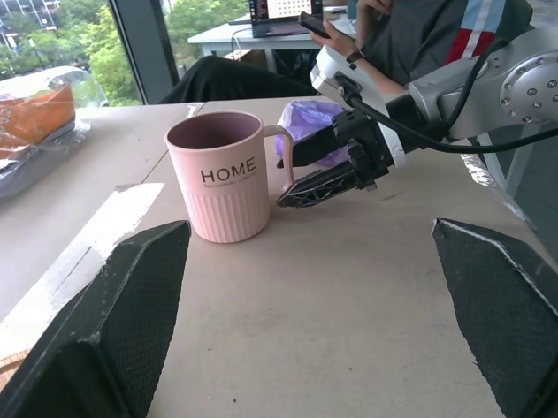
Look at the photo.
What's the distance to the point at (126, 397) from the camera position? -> About 0.063 m.
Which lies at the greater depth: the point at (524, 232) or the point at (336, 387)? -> It's the point at (524, 232).
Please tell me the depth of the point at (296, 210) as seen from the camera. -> It's roughly 0.337 m from the lens.
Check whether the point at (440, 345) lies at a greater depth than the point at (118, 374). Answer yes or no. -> Yes.
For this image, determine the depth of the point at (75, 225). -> Roughly 0.358 m.
